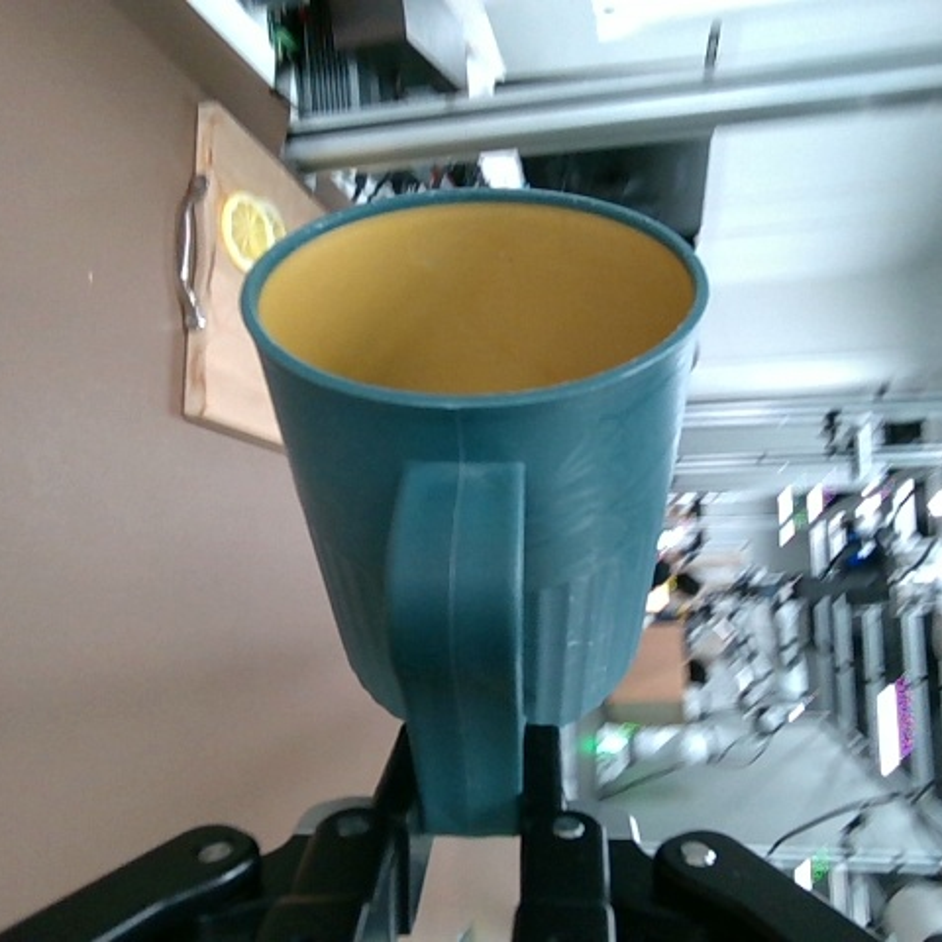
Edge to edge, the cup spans six centimetres.
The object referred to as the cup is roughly ten centimetres long.
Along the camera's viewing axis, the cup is ten centimetres out.
